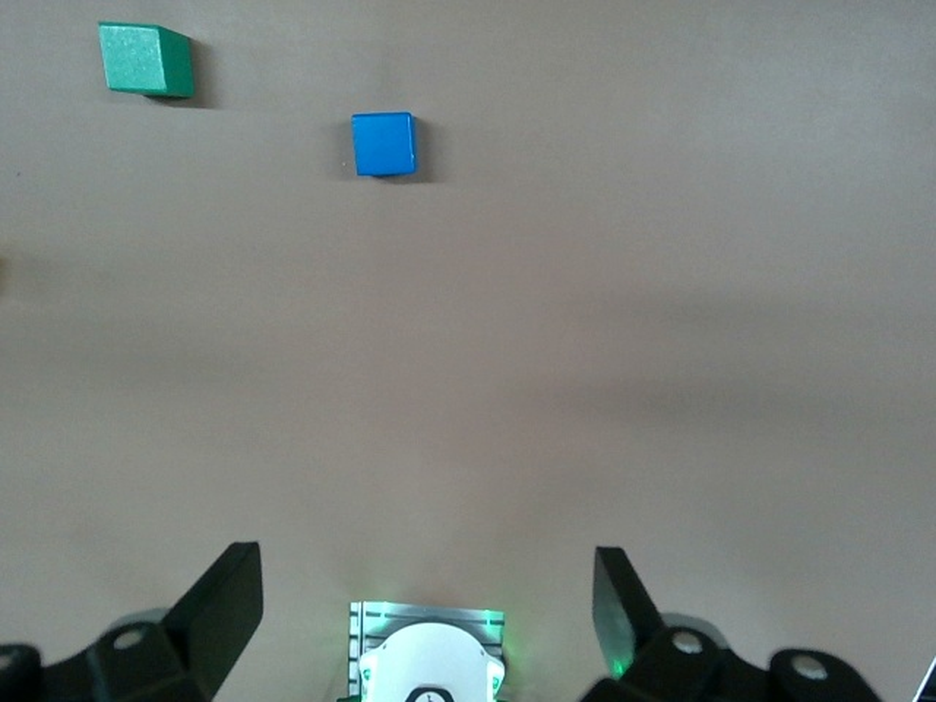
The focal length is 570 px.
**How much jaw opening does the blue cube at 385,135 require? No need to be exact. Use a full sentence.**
To fit around the blue cube at 385,135, the fingers should spread 5 cm.

